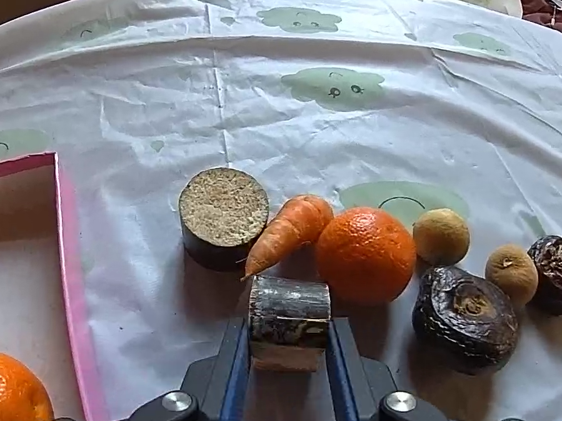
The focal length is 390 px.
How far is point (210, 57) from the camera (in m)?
0.232
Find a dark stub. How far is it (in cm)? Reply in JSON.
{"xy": [290, 312], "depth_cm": 11.3}
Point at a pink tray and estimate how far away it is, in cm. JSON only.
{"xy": [68, 240], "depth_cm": 13.0}
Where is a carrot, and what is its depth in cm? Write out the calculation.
Position in the image: (290, 231)
Endpoints: (267, 223), (299, 248)
Size in pixels = √((299 - 267)² + (248 - 223)²) = 41 px
Real size ≈ 1.5 cm
Distance = focal length · real size / size in pixels = 390 · 1.5 / 41 = 14.3 cm
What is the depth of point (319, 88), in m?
0.226
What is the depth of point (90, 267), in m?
0.147
